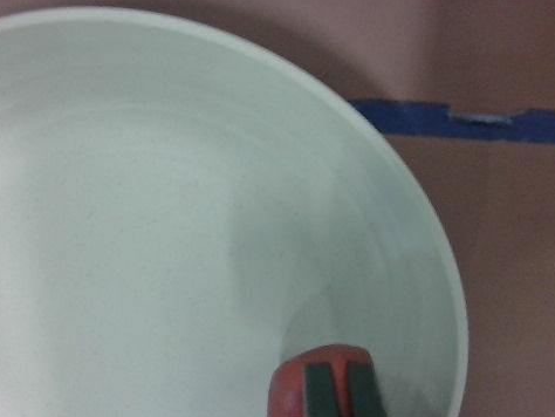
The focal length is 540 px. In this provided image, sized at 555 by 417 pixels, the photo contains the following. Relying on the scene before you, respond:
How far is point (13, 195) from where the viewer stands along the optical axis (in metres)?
0.17

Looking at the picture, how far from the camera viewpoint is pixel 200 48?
0.14 m

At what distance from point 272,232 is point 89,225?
0.06 metres

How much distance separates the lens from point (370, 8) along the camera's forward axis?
0.15 meters

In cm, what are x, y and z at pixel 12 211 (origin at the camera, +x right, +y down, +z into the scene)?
(-8.4, 0.1, 17.6)

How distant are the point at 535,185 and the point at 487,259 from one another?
2.7 centimetres

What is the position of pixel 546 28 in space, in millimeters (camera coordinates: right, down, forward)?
(76, -51, 150)

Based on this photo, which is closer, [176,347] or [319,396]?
[319,396]

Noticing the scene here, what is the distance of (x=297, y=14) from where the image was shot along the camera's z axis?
0.505 ft

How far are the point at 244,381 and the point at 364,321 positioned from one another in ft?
0.16

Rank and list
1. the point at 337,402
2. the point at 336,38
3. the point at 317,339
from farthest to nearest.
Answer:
the point at 317,339
the point at 336,38
the point at 337,402

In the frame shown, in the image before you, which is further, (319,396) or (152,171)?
(152,171)

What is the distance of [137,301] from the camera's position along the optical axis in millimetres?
184

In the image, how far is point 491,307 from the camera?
17.8 centimetres

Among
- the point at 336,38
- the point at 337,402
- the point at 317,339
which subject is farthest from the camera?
the point at 317,339

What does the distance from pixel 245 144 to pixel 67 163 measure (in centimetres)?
5.6

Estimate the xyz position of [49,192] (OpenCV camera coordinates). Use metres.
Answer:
(-0.071, -0.005, 0.173)

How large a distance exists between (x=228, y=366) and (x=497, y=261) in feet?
0.32

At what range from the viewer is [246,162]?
0.16m

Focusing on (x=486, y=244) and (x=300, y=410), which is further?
(x=486, y=244)

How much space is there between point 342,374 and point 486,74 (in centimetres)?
9.4

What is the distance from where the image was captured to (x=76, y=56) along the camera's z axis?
0.14m

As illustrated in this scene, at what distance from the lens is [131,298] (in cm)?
18.3
